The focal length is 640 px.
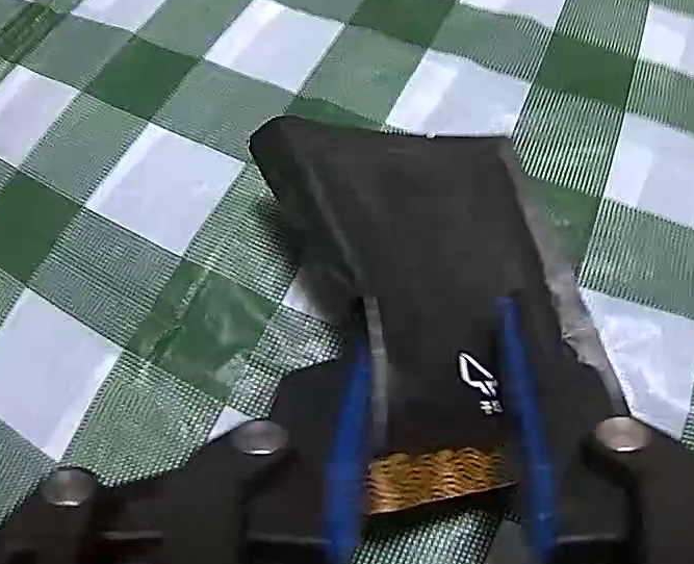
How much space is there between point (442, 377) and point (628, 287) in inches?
2.12

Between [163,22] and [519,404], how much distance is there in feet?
0.535

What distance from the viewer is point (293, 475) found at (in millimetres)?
81

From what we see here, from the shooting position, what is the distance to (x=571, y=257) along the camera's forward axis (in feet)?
0.476

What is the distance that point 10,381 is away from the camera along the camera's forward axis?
0.137 m

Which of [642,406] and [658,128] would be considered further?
[658,128]

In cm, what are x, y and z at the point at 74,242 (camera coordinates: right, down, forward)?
(-7.0, -0.7, 15.3)

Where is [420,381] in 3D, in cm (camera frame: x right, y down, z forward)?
(1.4, 1.9, 12.1)

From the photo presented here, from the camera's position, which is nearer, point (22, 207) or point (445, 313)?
point (445, 313)

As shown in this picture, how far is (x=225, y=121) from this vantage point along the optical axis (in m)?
0.169

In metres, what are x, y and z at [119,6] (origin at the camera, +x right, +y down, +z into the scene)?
(-0.081, -0.089, 0.193)

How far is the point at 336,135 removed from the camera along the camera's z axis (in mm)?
139

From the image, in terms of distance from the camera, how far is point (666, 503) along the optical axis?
66 mm

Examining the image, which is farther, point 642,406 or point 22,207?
point 22,207

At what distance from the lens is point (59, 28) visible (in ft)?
0.625

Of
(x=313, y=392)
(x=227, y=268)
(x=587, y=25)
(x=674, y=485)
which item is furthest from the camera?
(x=587, y=25)

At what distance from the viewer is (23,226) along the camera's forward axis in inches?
6.13

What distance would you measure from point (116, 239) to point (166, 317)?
0.085 ft

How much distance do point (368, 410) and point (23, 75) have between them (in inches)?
6.35

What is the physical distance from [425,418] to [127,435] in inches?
2.52

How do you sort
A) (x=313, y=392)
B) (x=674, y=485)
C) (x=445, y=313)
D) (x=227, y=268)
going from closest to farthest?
1. (x=674, y=485)
2. (x=313, y=392)
3. (x=445, y=313)
4. (x=227, y=268)

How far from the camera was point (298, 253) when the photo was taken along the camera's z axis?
0.150m

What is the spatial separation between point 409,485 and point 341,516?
0.043 m
